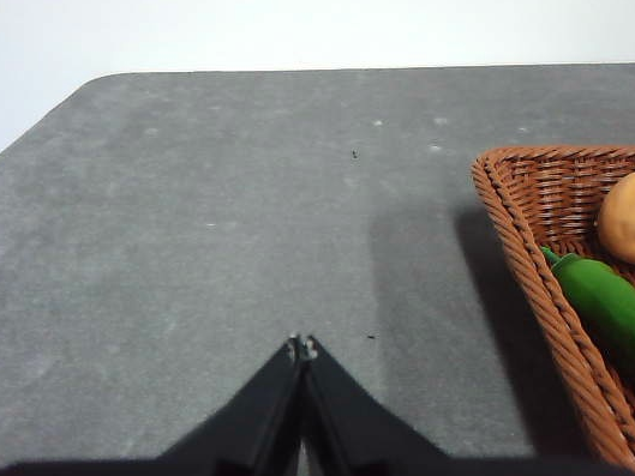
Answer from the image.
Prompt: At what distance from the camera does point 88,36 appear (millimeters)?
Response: approx. 719 millimeters

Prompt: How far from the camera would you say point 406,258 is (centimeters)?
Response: approx. 37.1 centimeters

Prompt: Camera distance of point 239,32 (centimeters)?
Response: approx. 72.6 centimeters

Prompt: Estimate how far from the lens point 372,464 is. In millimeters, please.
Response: approx. 65 millimeters

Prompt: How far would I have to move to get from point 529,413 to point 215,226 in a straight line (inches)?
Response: approx. 9.9 inches

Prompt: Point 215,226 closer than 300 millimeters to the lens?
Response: no

